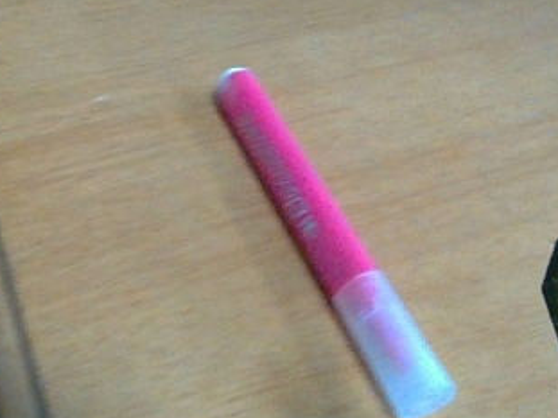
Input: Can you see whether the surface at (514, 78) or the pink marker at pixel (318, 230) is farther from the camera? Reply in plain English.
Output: The surface at (514, 78) is the more distant one.
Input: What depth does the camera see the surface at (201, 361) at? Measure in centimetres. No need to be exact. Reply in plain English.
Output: That's 20 centimetres.
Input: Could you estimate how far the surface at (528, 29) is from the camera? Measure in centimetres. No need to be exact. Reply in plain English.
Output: Roughly 33 centimetres.
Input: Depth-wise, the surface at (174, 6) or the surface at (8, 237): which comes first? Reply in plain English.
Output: I'd say the surface at (8, 237).
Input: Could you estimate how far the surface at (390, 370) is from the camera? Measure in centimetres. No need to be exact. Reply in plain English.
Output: It's roughly 19 centimetres from the lens.
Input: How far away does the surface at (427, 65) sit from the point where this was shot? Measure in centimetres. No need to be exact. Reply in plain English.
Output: 30 centimetres or so.
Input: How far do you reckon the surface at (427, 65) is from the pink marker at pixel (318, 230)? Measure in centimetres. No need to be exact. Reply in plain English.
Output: They're about 12 centimetres apart.
